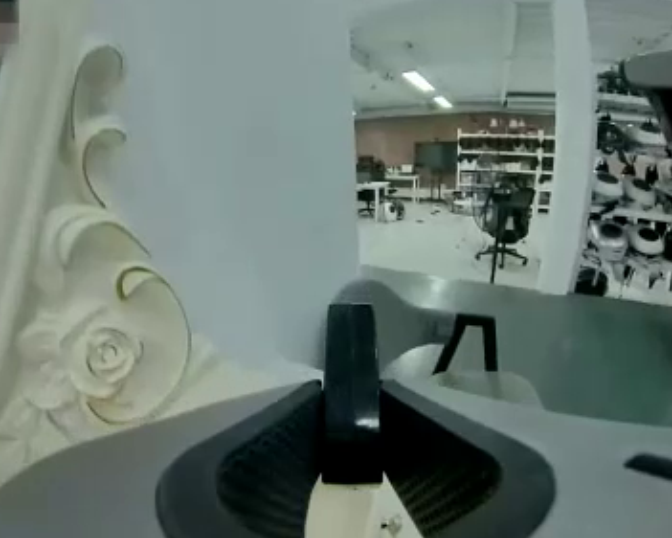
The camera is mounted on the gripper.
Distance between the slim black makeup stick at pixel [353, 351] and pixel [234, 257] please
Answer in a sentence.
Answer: It comes to 29.5 cm.
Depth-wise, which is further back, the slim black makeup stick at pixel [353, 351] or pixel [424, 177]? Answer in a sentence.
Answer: That would be pixel [424, 177].
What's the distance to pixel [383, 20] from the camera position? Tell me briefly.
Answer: 227.1 cm, roughly.
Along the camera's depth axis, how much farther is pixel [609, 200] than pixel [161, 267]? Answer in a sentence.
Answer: It's 133.9 cm farther away.
